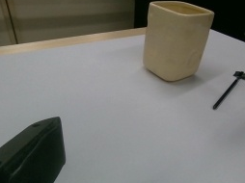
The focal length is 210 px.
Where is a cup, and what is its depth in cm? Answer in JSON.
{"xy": [176, 41], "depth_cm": 30.7}
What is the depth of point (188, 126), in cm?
26.9
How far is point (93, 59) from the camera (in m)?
0.392
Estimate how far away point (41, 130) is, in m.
0.074
